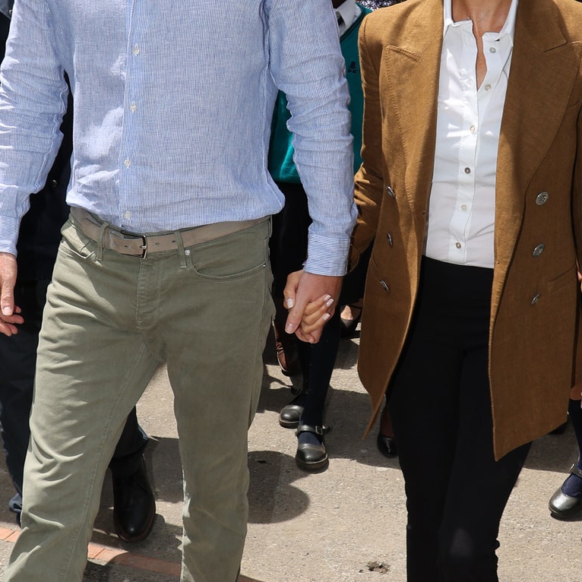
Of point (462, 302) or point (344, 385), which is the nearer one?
point (462, 302)

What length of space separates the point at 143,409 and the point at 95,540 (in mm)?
1154

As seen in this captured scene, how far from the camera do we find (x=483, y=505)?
2566 millimetres

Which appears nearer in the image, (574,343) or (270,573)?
(574,343)

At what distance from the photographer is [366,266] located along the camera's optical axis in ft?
10.8

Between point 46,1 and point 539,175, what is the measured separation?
121 centimetres

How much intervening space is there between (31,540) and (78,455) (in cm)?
21

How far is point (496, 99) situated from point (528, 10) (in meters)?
0.21

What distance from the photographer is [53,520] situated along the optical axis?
2.52 metres

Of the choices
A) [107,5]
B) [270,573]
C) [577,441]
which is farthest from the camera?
[577,441]

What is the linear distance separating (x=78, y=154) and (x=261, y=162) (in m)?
0.43

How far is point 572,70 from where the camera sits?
98.2 inches

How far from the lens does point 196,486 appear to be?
2830mm

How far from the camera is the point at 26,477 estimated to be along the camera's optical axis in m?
2.58

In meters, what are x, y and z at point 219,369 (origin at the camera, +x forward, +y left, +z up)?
(2.65, 0.17, -0.18)

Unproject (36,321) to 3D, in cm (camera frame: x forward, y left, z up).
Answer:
(357, 80, -9)

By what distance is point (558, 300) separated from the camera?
263 centimetres

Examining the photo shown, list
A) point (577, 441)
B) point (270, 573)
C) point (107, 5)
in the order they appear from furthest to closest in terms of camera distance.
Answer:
1. point (577, 441)
2. point (270, 573)
3. point (107, 5)

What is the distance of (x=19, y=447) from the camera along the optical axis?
3.68 m

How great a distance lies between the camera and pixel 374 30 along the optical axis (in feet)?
8.93

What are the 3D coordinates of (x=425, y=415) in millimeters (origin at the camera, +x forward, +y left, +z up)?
(2701, -316, -294)

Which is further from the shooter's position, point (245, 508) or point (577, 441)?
point (577, 441)

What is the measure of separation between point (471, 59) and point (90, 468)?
1.27m
